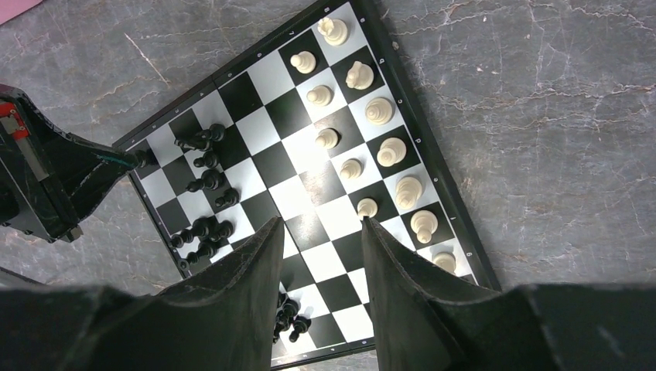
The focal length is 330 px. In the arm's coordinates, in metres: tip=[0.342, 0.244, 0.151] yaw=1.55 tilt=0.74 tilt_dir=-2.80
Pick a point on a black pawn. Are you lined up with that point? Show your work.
Black pawn: pixel (228, 200)
Where the gripper would land if it went straight down: (370, 178)
Error right in the image ≈ -0.124 m
Error up in the image ≈ -0.025 m
Image right, in the arm's axes = (cos(yaw), sin(yaw)) = (cos(1.55), sin(1.55)) = (0.021, 1.000)
Image up, in the arm's axes = (-sin(yaw), cos(yaw)) = (-1.000, 0.021)
Move = error right * image right + error up * image up = -0.124 * (0.021, 1.000) + (-0.025) * (-1.000, 0.021) = (0.022, -0.125) m
Goal = tip + move = (0.342, 0.244) + (0.022, -0.125) = (0.364, 0.119) m
Length of the move = sqrt(0.022^2 + (-0.125)^2) = 0.127 m
Lined up (within 0.02 m)? 0.127 >= 0.02, so no
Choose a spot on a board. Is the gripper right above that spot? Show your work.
Board: pixel (281, 171)
Where the gripper would land if it went straight down: (370, 178)
Error right in the image ≈ -0.076 m
Error up in the image ≈ 0.001 m
Image right, in the arm's axes = (cos(yaw), sin(yaw)) = (cos(1.55), sin(1.55)) = (0.021, 1.000)
Image up, in the arm's axes = (-sin(yaw), cos(yaw)) = (-1.000, 0.021)
Move = error right * image right + error up * image up = -0.076 * (0.021, 1.000) + 0.001 * (-1.000, 0.021) = (-0.003, -0.076) m
Goal = tip + move = (0.342, 0.244) + (-0.003, -0.076) = (0.339, 0.168) m
Length of the move = sqrt((-0.003)^2 + (-0.076)^2) = 0.076 m
Lined up (within 0.02 m)? 0.076 >= 0.02, so no
